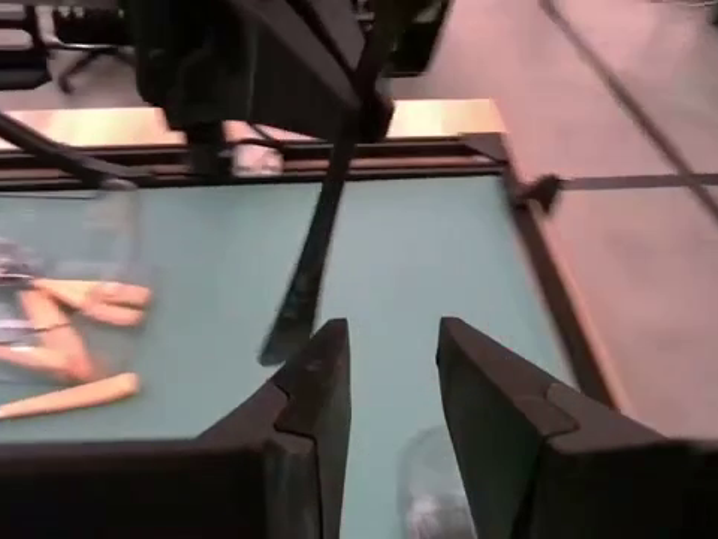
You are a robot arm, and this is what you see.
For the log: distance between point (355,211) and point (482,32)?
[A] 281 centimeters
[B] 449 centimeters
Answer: A
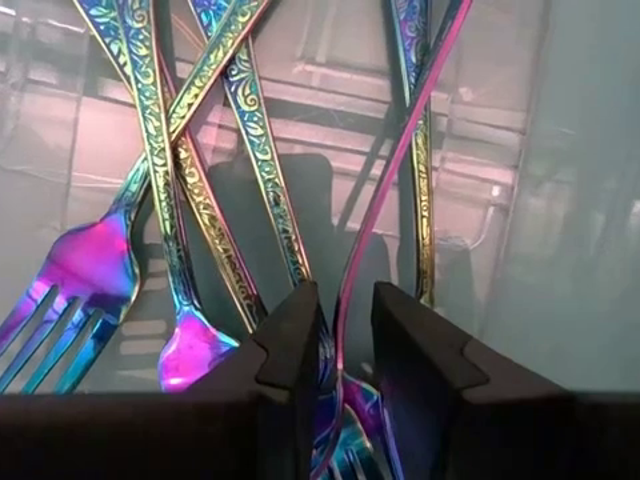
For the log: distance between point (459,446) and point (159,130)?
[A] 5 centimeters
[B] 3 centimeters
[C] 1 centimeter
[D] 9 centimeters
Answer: D
